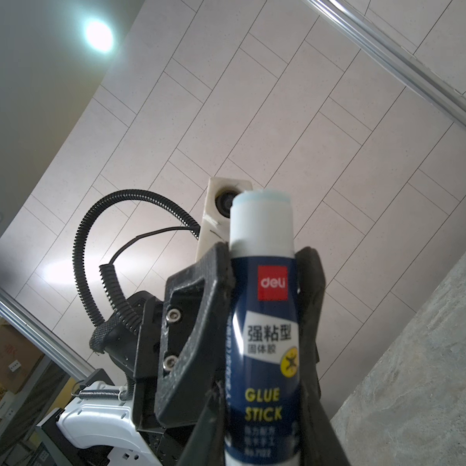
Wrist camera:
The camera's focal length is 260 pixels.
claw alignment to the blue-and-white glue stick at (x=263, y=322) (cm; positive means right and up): 0, 4
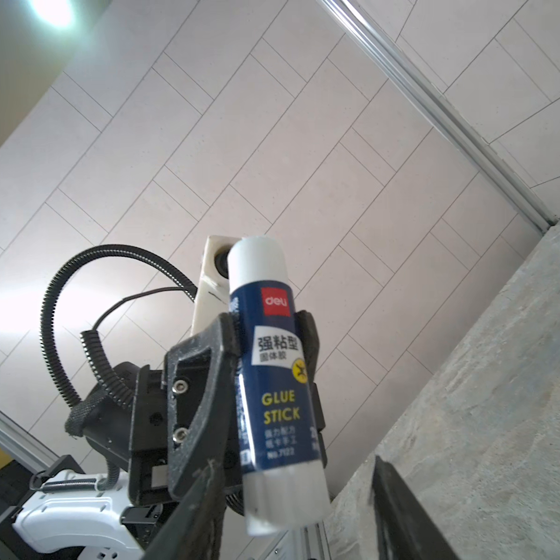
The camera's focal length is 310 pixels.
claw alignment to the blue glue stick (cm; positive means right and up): -1, 2
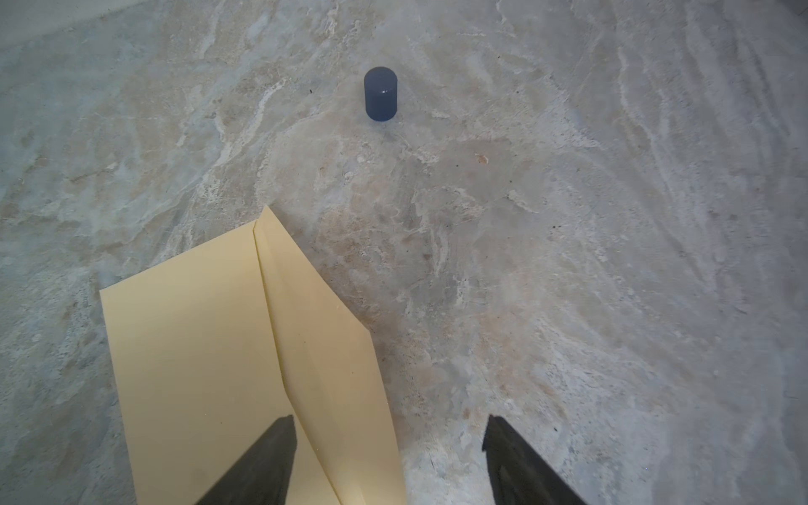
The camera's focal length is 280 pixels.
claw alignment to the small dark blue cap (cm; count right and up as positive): 0, 10
